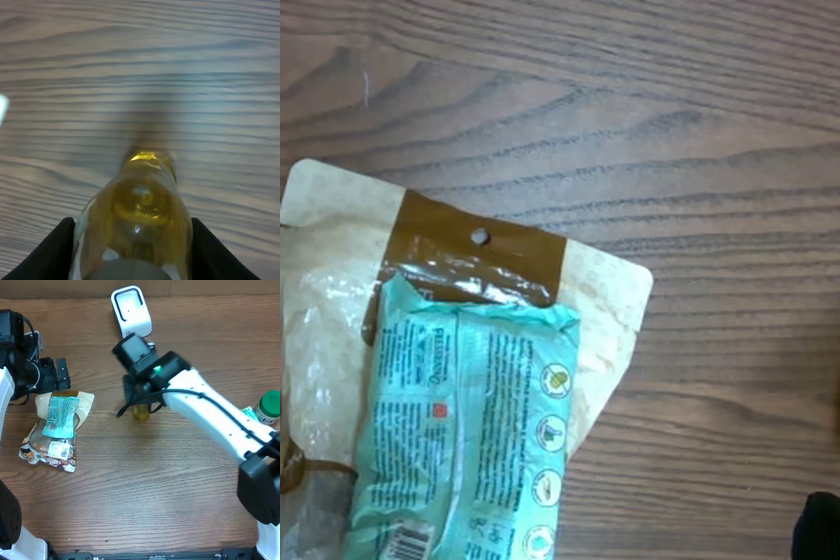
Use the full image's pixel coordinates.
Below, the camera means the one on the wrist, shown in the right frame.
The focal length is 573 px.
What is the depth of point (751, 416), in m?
0.270
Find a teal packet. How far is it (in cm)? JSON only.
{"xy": [459, 455], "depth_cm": 20.1}
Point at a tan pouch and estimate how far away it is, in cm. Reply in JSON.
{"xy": [477, 264], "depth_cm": 22.3}
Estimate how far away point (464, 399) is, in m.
0.200
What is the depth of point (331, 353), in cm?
20.6
